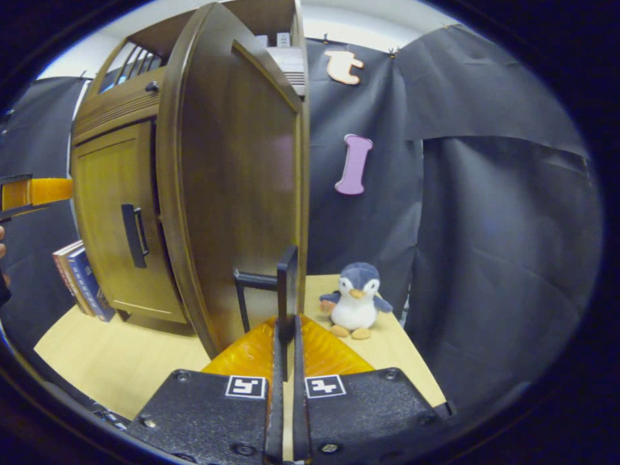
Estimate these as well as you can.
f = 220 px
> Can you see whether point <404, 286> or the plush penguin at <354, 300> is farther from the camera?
point <404, 286>
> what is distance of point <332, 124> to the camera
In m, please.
0.868 metres
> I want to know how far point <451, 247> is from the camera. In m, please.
0.671 metres
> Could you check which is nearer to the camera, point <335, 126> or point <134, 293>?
point <134, 293>
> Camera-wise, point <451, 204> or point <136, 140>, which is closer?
point <136, 140>
